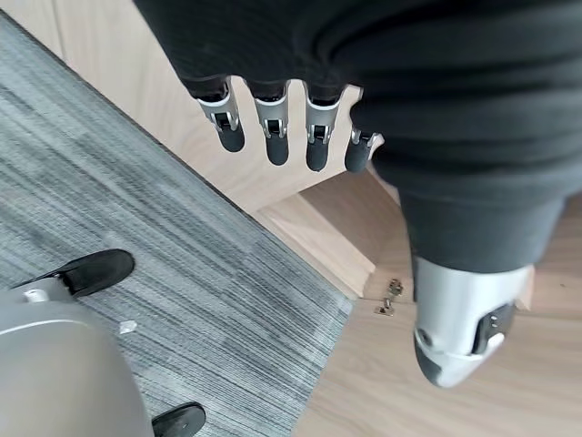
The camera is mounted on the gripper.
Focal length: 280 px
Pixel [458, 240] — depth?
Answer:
around 62 mm
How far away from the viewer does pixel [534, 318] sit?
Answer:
around 473 mm
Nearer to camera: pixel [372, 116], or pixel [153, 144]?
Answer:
pixel [372, 116]
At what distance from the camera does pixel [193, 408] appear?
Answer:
around 588 mm
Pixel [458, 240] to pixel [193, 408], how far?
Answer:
around 684 mm
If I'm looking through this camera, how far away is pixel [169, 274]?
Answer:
around 586 mm
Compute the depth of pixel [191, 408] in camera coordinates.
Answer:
around 586 mm
